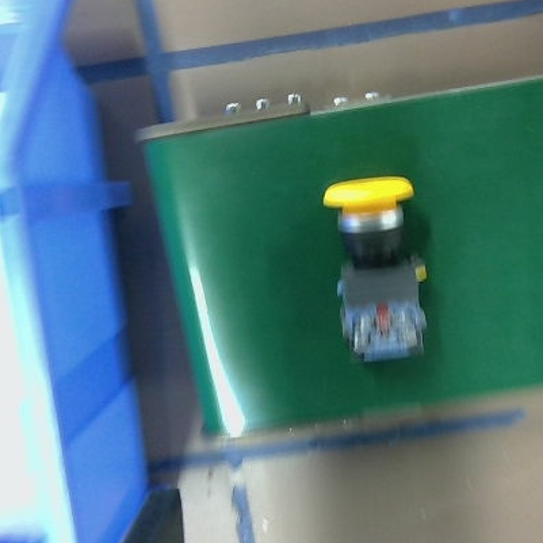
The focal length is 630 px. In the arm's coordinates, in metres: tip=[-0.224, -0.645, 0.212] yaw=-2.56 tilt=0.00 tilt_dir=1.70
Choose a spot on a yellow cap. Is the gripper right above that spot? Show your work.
Yellow cap: at (366, 194)
Where the gripper would land: (348, 360)
Error right in the image ≈ 0.009 m
Error up in the image ≈ 0.079 m
Image right, in the arm's axes = (cos(yaw), sin(yaw)) = (cos(-2.56), sin(-2.56)) = (-0.836, -0.549)
Image up, in the arm's axes = (-sin(yaw), cos(yaw)) = (0.549, -0.836)
Move = error right · image right + error up · image up = 0.009 · (-0.836, -0.549) + 0.079 · (0.549, -0.836) = (0.036, -0.071) m
Target = tip + move = (-0.224, -0.645) + (0.036, -0.071) = (-0.188, -0.716) m
Length of the move = √(0.036² + (-0.071)²) = 0.080 m
Lined up (within 0.02 m)? 0.080 ≥ 0.02, so no
